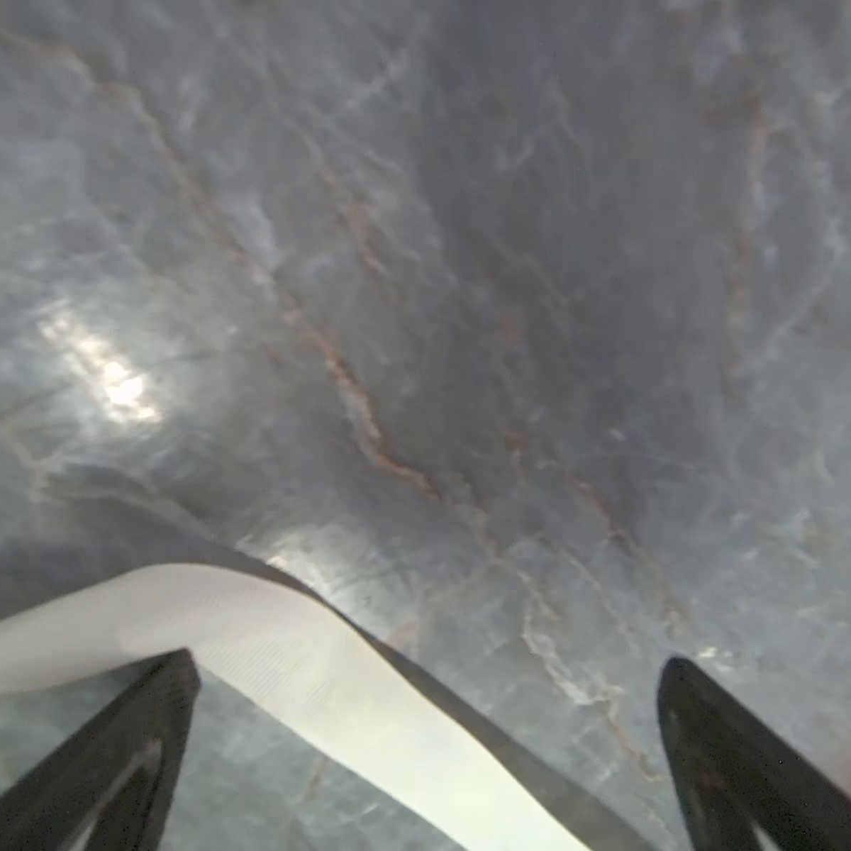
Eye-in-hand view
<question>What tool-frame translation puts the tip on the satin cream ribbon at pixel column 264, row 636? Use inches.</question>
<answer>left 1.2 in, then up 0.3 in, then forward 0.3 in</answer>
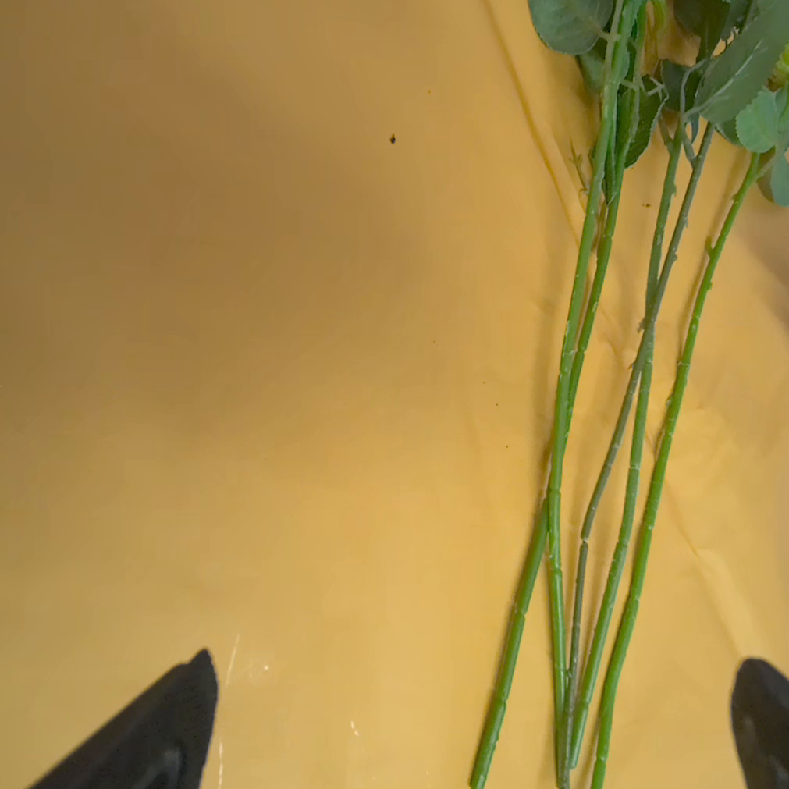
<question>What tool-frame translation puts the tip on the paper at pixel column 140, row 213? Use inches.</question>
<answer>left 3.8 in, then up 2.4 in, then forward 4.3 in</answer>
